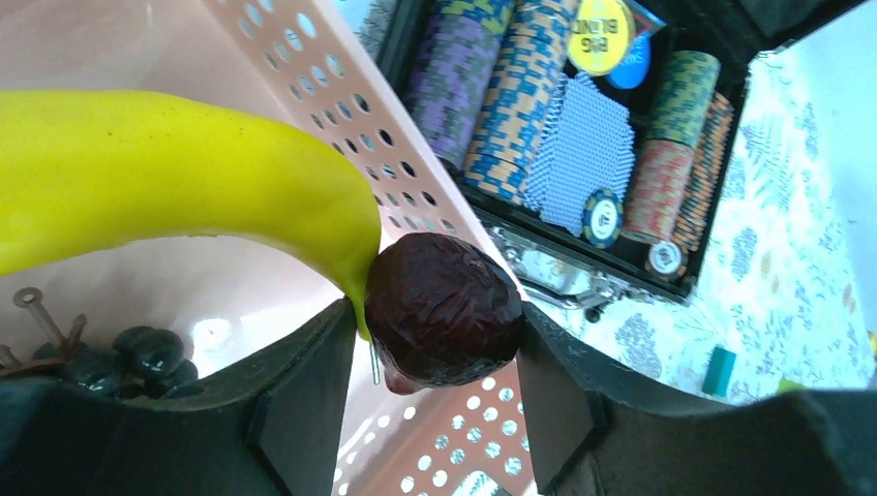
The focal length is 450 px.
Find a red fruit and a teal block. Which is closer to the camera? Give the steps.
Red fruit: at (443, 299), depth ≈ 11.5 cm
Teal block: at (720, 369), depth ≈ 46.0 cm
Comparison: 11.5 < 46.0
Answer: red fruit
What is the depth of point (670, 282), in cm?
35.6
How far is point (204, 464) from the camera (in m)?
0.06
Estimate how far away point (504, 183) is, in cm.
22.8
